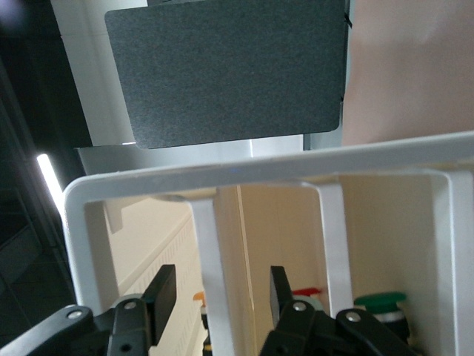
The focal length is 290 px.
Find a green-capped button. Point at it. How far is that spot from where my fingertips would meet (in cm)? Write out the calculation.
Where the fingertips would meet: at (221, 289), depth: about 16.4 cm
Green-capped button: at (379, 303), depth: about 21.5 cm
Forward = object depth - fingertip depth = 21.5 - 16.4 = 5.1 cm
Right of the fingertips: about 11.6 cm
Down from the fingertips: about 3.0 cm
Distance = sqrt(forward^2 + right^2 + down^2) = sqrt(5.1^2 + 11.6^2 + 3.0^2) = 13.0 cm
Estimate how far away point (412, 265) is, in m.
0.203
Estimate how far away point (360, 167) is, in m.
0.140
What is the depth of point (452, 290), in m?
0.163
